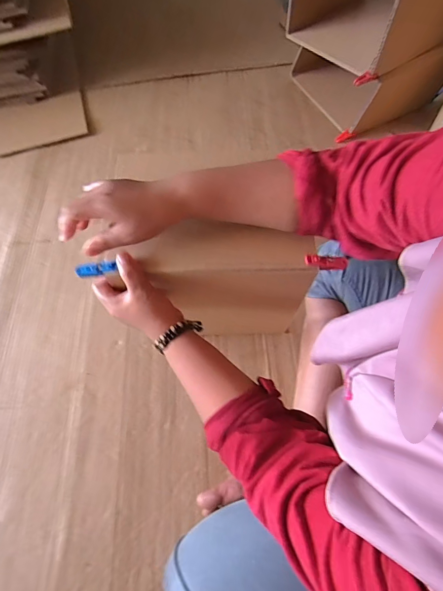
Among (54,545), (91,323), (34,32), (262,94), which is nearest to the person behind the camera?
(54,545)

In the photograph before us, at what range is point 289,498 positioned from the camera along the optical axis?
297 mm

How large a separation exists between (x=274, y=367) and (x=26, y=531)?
1.545 feet

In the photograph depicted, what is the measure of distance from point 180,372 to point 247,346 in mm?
283

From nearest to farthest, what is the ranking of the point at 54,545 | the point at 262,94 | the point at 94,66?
the point at 54,545, the point at 262,94, the point at 94,66

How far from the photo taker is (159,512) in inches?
21.92

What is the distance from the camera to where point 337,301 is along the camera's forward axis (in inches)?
23.49

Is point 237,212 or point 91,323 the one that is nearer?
point 237,212

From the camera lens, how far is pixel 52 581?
516mm

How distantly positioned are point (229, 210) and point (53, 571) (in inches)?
22.60

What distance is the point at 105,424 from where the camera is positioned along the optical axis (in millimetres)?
622

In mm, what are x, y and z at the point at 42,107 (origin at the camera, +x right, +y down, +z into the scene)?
(-506, -531, 1010)

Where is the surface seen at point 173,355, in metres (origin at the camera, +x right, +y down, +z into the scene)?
(-0.056, 0.072, 0.423)

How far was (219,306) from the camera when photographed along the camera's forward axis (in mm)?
545

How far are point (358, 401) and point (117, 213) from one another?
309mm

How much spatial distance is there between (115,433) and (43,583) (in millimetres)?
217

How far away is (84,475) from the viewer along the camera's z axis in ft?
1.926

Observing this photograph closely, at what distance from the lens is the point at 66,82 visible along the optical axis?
1.029 m

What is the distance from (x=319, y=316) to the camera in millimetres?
589

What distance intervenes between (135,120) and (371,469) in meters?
0.985

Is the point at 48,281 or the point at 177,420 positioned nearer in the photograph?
the point at 177,420

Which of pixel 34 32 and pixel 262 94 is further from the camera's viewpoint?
pixel 262 94

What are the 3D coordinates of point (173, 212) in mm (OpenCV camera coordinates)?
(-53, -92, 398)
